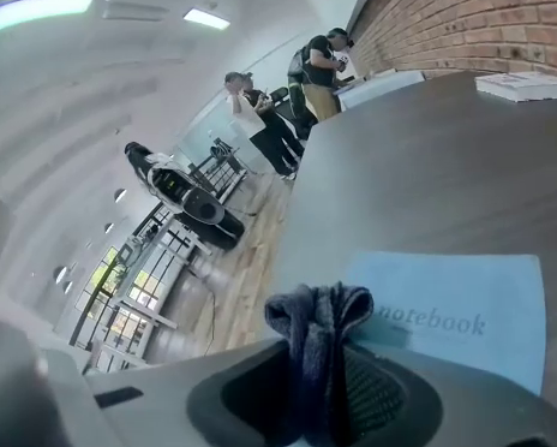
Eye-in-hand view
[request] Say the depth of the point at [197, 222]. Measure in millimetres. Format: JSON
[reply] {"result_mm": 2591}
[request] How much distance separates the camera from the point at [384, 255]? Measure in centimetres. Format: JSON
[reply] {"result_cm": 14.0}
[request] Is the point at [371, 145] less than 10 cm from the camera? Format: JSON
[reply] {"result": false}
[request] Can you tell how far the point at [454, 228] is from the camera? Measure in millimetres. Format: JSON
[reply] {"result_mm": 113}
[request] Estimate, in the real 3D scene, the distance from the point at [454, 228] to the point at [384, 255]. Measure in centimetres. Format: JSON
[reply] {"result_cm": 7.0}
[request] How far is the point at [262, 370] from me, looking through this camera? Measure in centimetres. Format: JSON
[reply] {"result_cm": 7.0}
